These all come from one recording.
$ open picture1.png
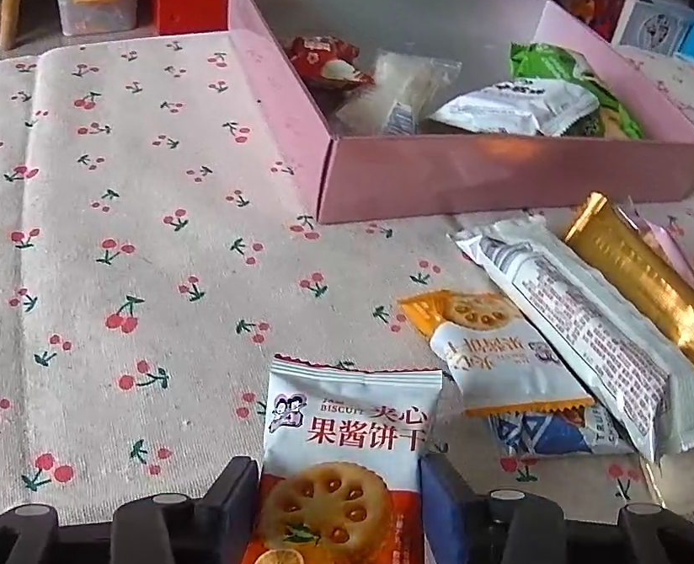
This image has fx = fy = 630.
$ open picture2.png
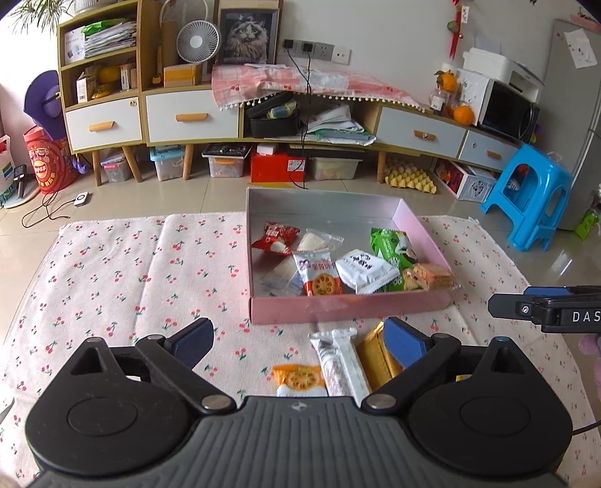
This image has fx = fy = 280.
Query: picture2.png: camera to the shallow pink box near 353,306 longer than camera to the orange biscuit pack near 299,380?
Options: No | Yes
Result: Yes
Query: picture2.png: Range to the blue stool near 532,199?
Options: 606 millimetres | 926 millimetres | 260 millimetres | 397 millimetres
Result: 926 millimetres
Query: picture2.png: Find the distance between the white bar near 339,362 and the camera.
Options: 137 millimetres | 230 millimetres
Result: 230 millimetres
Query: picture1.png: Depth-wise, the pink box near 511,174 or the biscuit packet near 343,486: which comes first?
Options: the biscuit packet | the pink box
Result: the biscuit packet
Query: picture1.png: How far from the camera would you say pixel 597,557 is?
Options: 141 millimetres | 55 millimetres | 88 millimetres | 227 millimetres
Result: 88 millimetres
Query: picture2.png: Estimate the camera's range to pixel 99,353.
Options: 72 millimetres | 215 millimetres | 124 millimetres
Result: 72 millimetres
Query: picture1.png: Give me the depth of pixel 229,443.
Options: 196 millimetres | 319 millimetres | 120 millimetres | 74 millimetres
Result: 196 millimetres
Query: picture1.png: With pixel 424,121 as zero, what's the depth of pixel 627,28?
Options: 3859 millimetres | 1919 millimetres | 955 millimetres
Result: 955 millimetres
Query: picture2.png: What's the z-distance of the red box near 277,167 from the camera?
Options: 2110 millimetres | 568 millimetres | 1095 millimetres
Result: 1095 millimetres
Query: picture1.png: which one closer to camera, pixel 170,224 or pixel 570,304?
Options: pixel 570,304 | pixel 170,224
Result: pixel 570,304
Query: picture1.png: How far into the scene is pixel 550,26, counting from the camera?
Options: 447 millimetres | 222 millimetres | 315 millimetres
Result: 447 millimetres
